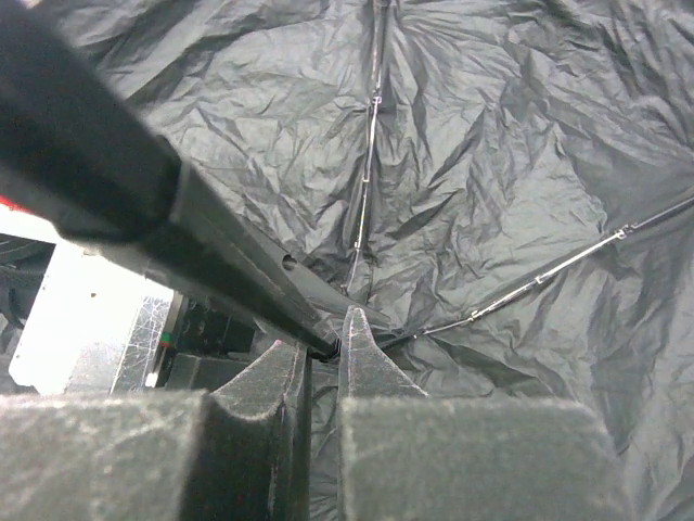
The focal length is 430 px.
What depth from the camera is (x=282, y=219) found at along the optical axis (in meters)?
0.351

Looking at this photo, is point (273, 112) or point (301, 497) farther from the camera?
point (273, 112)

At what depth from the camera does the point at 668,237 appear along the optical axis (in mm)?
331

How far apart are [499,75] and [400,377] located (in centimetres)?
35.5

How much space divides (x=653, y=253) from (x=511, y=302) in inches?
4.76

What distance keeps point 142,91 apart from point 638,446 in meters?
0.503

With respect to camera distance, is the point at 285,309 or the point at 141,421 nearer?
the point at 141,421

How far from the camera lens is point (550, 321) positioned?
0.326m

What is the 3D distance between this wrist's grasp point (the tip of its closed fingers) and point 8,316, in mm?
190

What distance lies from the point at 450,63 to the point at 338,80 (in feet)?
0.325

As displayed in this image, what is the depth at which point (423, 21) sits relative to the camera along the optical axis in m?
0.380

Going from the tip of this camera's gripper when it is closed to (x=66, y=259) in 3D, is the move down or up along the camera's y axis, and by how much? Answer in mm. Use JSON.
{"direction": "up", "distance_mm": 21}

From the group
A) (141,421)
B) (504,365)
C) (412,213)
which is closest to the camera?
(141,421)

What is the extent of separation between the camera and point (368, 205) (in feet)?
1.151

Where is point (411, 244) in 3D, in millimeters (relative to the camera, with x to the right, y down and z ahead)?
(50, -15, 347)

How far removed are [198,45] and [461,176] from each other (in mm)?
274

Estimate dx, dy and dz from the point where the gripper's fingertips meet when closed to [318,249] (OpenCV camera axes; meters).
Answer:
(-0.019, -0.031, 0.194)

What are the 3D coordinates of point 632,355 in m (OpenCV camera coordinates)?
(0.212, 0.069, 0.316)

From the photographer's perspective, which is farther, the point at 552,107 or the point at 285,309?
the point at 552,107

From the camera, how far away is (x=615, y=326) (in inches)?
12.69

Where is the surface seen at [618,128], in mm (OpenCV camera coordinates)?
(223, -111, 349)

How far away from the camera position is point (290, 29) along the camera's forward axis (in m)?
0.394

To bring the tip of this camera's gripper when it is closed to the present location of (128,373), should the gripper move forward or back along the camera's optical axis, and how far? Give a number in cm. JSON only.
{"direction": "back", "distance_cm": 2.8}

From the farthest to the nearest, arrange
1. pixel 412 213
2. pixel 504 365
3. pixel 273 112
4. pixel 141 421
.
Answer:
pixel 273 112 > pixel 412 213 > pixel 504 365 > pixel 141 421

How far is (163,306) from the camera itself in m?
0.129

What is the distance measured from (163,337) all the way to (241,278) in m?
0.082

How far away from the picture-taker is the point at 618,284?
0.331 m
